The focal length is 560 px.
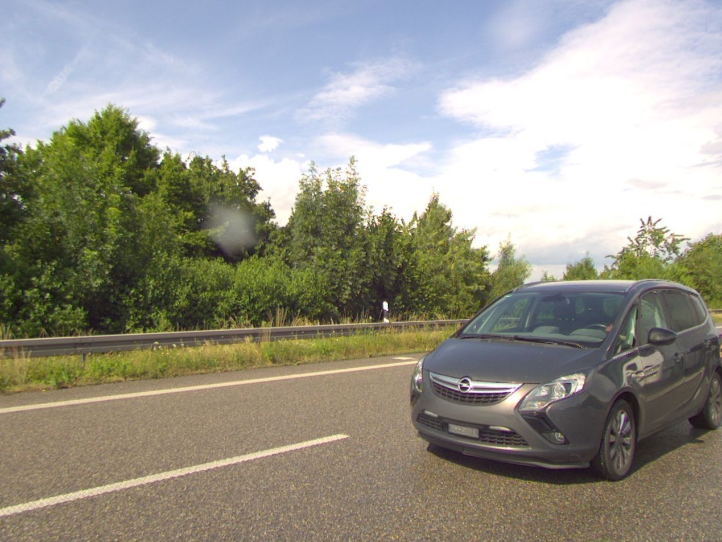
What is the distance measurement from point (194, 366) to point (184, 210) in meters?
11.0

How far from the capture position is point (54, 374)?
856 cm

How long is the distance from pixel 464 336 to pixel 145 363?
672 centimetres

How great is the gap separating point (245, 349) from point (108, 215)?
4.73m

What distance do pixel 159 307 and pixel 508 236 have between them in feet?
70.7

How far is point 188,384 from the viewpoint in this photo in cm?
905

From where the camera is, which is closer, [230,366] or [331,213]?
[230,366]

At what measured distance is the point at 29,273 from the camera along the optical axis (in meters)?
11.9

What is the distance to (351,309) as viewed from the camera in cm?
1834

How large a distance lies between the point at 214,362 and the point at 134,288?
3.54m

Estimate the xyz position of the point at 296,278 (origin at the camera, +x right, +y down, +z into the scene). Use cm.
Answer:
(-199, 23, 1700)

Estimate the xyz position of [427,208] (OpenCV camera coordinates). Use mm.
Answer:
(3330, -3069, 29731)

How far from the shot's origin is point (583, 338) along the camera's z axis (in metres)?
5.04

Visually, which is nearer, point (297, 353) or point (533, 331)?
point (533, 331)

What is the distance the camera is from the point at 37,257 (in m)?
13.1

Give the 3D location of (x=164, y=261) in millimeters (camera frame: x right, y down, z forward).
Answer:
(-5175, -265, 14429)

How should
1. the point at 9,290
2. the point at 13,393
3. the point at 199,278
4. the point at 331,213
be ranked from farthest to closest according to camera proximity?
1. the point at 331,213
2. the point at 199,278
3. the point at 9,290
4. the point at 13,393

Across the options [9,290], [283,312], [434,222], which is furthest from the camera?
[434,222]

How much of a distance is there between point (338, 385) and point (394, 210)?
17796 mm

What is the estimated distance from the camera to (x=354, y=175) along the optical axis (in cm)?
2052

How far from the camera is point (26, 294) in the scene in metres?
11.4

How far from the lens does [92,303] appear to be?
1283 centimetres
